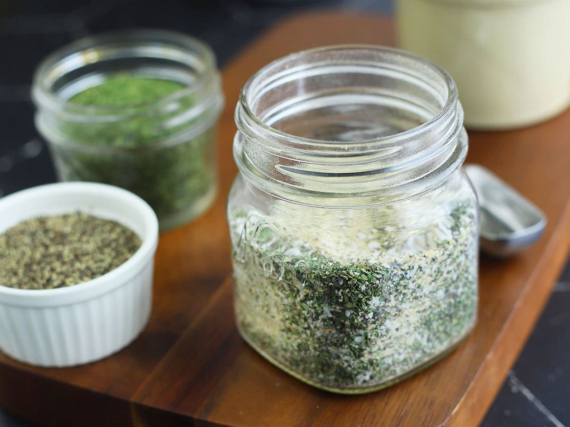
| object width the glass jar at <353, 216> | 0.08 m |
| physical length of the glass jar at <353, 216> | 0.11 m |
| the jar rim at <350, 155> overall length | 0.07 m |
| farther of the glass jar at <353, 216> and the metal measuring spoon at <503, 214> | The metal measuring spoon |
